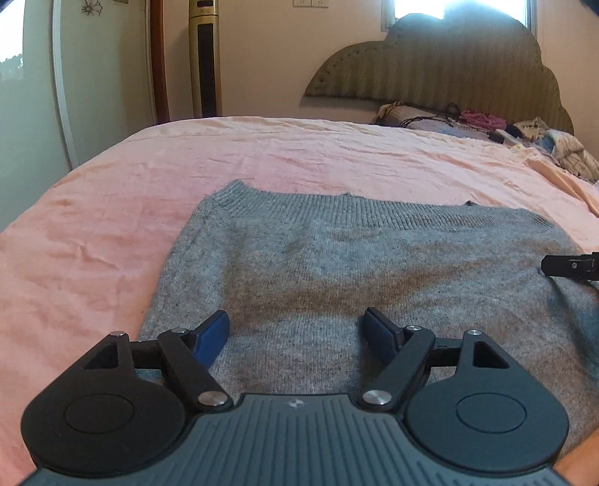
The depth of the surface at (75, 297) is 0.16 m.
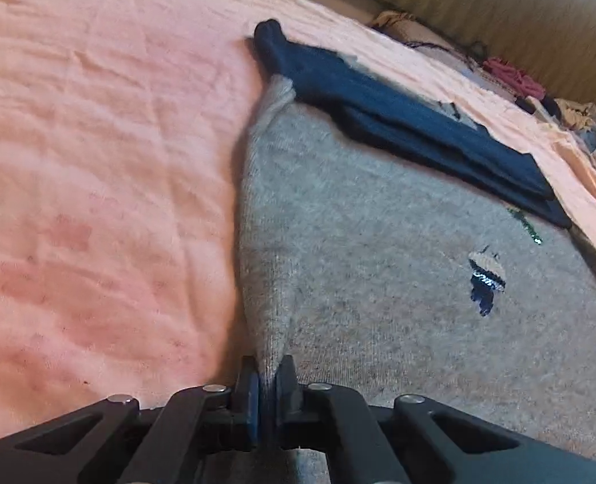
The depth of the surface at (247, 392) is 0.11 m.
